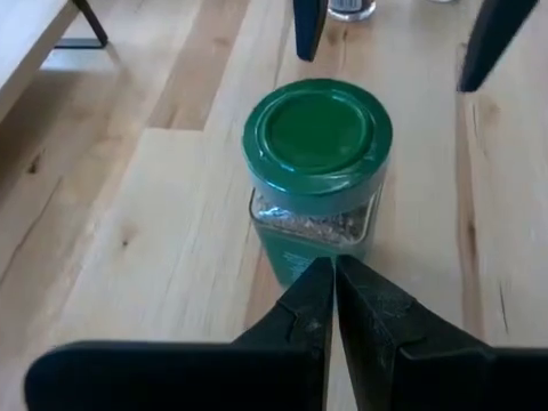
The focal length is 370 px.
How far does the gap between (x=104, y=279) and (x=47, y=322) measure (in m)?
0.04

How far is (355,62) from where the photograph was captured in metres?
0.28

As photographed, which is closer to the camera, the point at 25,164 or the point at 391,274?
the point at 391,274

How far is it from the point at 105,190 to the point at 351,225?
0.19m

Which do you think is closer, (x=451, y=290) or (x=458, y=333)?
(x=458, y=333)

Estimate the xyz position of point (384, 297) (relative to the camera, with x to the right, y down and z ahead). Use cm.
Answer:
(2.3, 1.9, 7.4)

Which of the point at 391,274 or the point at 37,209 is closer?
the point at 391,274

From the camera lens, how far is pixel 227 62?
295 mm

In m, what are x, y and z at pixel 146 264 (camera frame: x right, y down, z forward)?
(-0.072, 0.033, 0.213)

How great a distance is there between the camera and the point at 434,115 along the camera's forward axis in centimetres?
23.9

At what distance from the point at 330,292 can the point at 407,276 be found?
12.3 cm

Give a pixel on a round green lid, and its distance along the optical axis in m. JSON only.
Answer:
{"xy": [317, 129], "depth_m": 0.108}

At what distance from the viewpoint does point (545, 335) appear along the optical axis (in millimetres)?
164

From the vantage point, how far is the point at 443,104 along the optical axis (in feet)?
0.80

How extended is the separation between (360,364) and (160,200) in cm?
18.4

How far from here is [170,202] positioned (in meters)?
0.23

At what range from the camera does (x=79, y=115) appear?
0.29 metres

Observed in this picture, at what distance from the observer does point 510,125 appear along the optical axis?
22.7 centimetres
